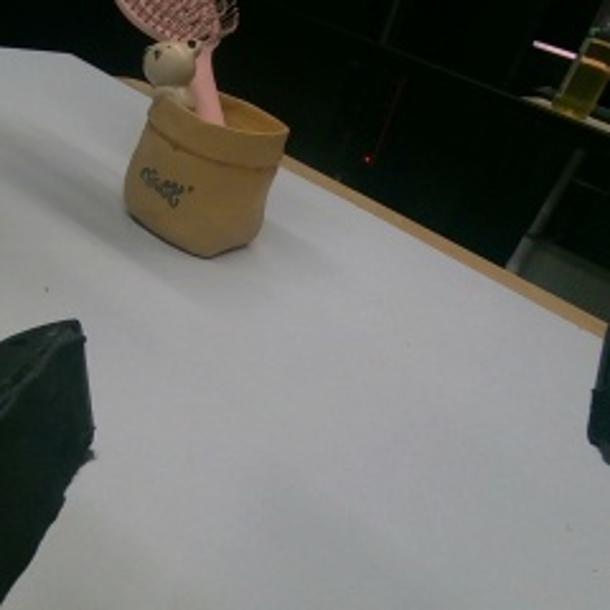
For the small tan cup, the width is 8 centimetres.
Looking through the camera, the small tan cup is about 29 centimetres away.
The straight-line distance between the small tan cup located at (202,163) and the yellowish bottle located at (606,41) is 115 centimetres.
